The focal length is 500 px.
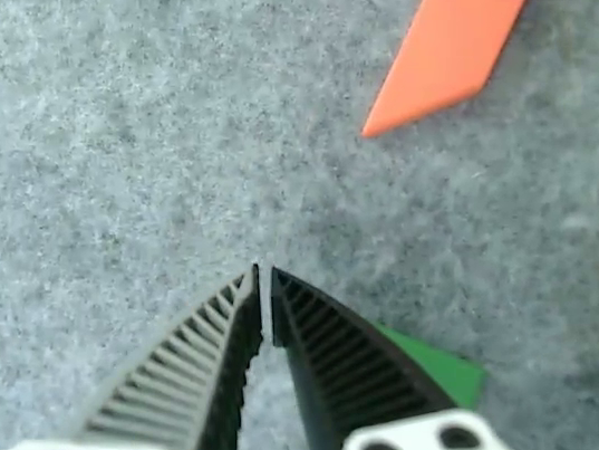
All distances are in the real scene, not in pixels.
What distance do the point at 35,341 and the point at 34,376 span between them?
12 millimetres

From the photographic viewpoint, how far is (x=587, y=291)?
0.130 metres

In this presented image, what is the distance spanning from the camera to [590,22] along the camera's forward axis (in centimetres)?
13.2

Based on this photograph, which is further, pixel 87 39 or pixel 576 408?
pixel 87 39

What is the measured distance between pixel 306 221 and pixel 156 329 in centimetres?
5.7

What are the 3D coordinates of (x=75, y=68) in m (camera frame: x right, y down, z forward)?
(-0.073, -0.051, 0.166)

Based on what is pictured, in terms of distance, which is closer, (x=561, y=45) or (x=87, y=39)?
(x=561, y=45)

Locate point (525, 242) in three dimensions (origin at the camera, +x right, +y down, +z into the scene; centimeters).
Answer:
(6.1, 0.5, 13.4)

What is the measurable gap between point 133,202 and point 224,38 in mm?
58

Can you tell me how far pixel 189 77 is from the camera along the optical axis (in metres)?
0.157

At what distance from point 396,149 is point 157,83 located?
77mm

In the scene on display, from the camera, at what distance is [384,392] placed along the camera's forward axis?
90mm

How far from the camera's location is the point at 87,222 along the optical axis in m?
0.163

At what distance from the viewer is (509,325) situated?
0.441 feet

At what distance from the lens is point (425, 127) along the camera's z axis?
140mm

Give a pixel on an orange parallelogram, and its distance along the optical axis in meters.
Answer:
(459, 39), 0.132 meters

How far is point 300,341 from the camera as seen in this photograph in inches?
4.16
